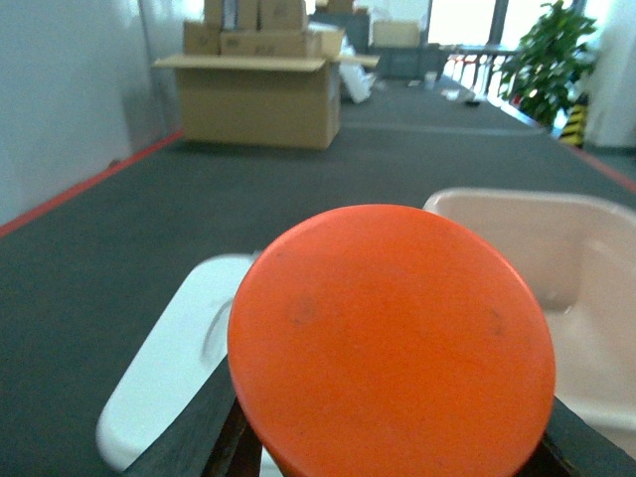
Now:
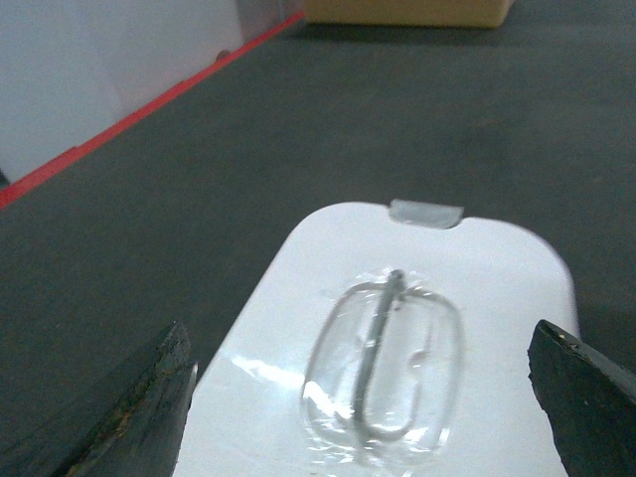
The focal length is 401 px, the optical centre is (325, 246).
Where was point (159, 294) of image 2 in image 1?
[92, 322]
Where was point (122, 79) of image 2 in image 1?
[31, 180]
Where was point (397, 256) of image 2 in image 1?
hidden
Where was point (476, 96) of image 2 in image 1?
[310, 194]
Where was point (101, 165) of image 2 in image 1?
[16, 246]
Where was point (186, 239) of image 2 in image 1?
[106, 289]
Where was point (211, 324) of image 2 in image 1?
[135, 333]
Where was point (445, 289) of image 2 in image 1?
hidden
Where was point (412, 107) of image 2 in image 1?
[268, 201]
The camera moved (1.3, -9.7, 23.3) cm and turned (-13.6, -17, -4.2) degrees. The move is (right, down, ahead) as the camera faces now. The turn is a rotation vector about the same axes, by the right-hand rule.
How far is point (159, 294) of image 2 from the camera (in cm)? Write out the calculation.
In image 1: (92, 322)
Lens distortion: small
With the camera's turn undone = (92, 322) rotated by (13.6, 17, 4.2) degrees = (232, 211)
Disparity in y = 211 − 294 = -83 px
Pixels from centre = 211 − 246 = -35 px
Depth = (focal length × move down − pixels from centre × move ahead) / disparity = (401 × (-9.7) − (-35) × 23.3) / (-83) = (-3889.7 − (-815.5)) / (-83) = -3074.2 / (-83) = 37.0 cm
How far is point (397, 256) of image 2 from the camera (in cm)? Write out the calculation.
In image 1: hidden, so can't triangulate
Depth by eye ≈ 32.6 cm
